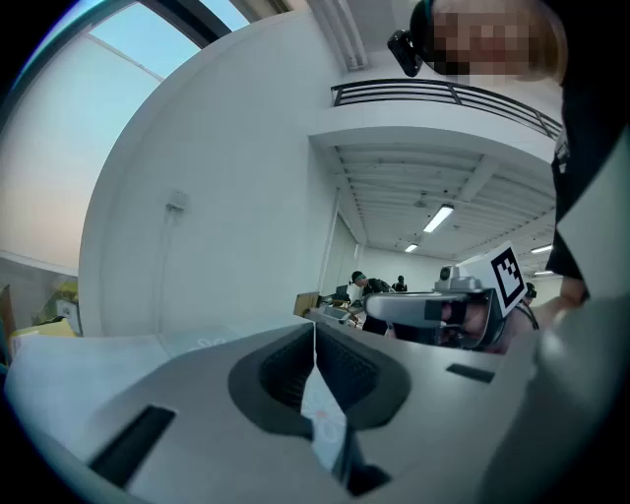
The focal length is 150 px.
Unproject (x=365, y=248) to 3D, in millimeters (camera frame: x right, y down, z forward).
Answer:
(1712, -79, 4869)

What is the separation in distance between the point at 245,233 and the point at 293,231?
566 mm

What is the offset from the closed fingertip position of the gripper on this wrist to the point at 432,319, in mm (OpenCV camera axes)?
(105, 13, 3)

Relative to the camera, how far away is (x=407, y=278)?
4.364 meters

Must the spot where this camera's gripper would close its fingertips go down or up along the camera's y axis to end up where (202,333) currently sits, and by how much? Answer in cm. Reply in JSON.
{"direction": "down", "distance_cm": 25.1}

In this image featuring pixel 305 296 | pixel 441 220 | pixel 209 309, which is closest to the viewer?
pixel 209 309

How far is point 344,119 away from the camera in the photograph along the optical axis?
1.158m

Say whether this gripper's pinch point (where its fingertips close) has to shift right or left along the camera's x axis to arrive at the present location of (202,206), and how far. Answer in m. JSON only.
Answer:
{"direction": "left", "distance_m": 0.564}

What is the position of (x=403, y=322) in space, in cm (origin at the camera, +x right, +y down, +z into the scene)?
(8.7, 7.1, 12.7)

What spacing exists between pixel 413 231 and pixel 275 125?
390.9 cm

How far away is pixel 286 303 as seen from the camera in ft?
4.843

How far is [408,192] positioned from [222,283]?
2766 millimetres

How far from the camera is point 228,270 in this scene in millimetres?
825

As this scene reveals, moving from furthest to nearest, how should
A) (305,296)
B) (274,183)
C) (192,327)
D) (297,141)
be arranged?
1. (305,296)
2. (297,141)
3. (274,183)
4. (192,327)

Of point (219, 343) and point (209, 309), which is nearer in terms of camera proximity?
point (219, 343)

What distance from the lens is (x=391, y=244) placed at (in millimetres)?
4421

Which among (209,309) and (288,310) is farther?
(288,310)

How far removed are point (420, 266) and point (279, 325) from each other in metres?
5.127

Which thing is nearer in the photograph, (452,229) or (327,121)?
(327,121)

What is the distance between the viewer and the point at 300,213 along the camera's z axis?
145.6cm

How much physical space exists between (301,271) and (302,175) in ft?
3.349

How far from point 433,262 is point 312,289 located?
4.504 m

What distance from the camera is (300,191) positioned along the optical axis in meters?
1.380

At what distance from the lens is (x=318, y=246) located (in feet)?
6.619

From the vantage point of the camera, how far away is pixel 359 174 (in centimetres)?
205.1

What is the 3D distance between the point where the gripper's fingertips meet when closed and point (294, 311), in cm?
168.2

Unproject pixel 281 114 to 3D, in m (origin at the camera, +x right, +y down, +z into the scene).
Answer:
(-0.266, -1.073, 0.911)
